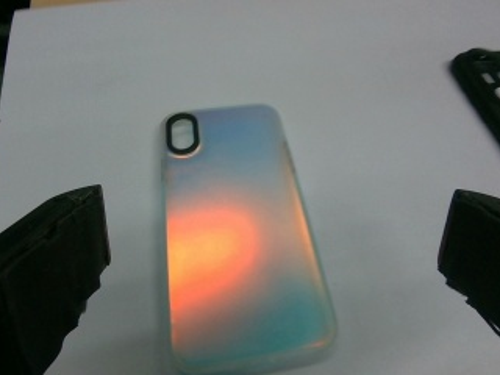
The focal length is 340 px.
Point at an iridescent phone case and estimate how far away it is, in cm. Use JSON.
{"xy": [252, 314], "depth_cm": 15.5}
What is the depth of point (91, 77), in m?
0.238
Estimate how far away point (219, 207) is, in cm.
18.3
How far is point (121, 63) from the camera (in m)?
0.247
